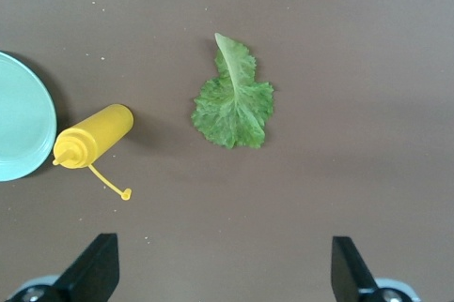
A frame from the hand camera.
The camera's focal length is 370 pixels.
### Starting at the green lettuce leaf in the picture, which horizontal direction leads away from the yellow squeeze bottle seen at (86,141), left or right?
right

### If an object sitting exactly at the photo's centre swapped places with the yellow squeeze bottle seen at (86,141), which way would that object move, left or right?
left

